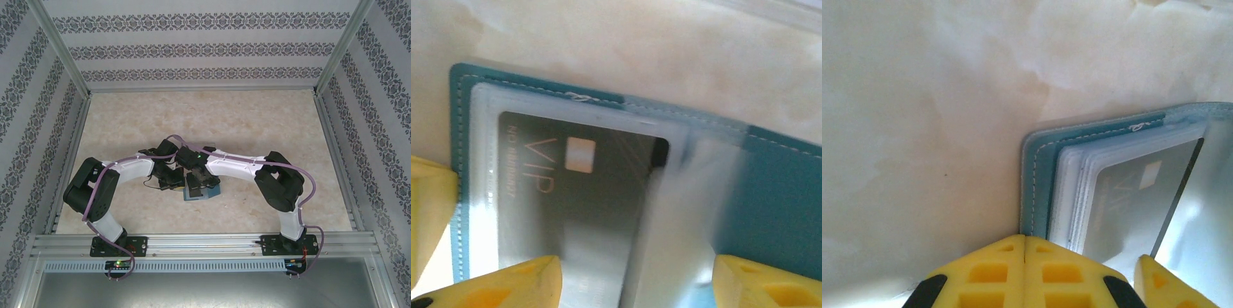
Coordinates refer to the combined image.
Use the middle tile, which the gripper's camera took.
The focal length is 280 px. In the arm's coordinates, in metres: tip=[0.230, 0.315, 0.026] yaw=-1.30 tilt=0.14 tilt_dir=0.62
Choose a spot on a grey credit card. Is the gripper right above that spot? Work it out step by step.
Grey credit card: pixel (571, 204)
Where the gripper would land: (637, 254)
Offset right in the picture ≈ -0.022 m
Offset up in the picture ≈ 0.021 m
Picture right, in the arm's axes = (cos(yaw), sin(yaw)) = (cos(-1.30), sin(-1.30)) = (0.267, -0.964)
Picture up, in the arm's axes = (-sin(yaw), cos(yaw)) = (0.964, 0.267)
Move = offset right × picture right + offset up × picture up = -0.022 × (0.267, -0.964) + 0.021 × (0.964, 0.267) = (0.014, 0.027) m
New position = tip + move = (0.230, 0.315) + (0.014, 0.027) = (0.244, 0.342) m
Distance to move = √(0.014² + 0.027²) = 0.030 m
Lined up (within 0.02 m)? 0.030 ≥ 0.02, so no
